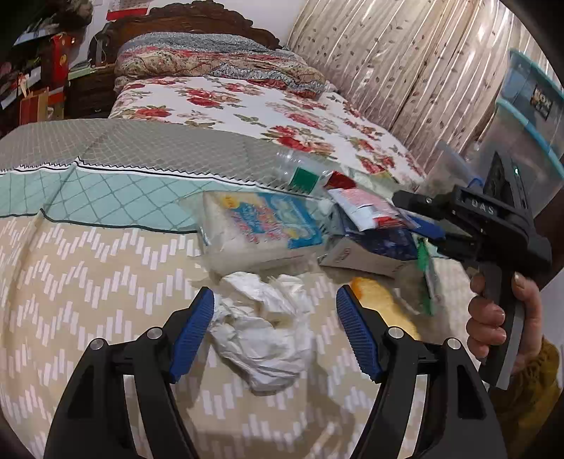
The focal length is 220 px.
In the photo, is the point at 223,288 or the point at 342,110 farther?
the point at 342,110

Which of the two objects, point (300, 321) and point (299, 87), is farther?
point (299, 87)

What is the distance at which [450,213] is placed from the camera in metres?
0.147

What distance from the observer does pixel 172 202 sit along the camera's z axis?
0.187 metres

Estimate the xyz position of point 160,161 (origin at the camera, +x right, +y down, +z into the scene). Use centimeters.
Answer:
(-14.0, -9.2, 22.3)

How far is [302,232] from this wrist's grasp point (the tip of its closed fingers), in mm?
61

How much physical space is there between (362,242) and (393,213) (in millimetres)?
53

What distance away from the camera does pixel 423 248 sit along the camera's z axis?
207mm

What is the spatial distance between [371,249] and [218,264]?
134mm

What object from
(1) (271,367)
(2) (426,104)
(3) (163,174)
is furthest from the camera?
(2) (426,104)

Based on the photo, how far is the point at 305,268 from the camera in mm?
197

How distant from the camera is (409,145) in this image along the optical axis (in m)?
1.105

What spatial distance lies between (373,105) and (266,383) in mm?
1663

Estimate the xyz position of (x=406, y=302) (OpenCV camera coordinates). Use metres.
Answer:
(0.157, 0.078, 0.219)

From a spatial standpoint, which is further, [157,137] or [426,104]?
[426,104]

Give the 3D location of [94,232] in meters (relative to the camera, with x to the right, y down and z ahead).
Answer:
(-0.150, -0.003, 0.132)

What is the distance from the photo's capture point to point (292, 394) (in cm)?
11.7

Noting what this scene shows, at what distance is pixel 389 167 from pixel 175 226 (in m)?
0.881

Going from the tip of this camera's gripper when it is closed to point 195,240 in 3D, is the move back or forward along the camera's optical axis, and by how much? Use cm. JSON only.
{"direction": "forward", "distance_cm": 3.9}

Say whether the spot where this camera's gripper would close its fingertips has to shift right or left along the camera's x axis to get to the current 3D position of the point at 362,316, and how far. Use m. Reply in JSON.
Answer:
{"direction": "right", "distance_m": 0.038}

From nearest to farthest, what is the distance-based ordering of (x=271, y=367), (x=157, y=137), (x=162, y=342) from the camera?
(x=162, y=342) < (x=271, y=367) < (x=157, y=137)

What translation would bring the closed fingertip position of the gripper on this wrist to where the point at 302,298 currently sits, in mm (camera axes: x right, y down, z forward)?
(17, 4, 0)

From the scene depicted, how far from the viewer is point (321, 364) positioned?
5.51 inches

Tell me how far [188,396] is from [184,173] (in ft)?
0.708

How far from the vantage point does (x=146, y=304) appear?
0.120m

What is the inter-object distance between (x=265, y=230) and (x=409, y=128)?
1.426 meters

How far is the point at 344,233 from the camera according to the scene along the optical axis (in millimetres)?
175
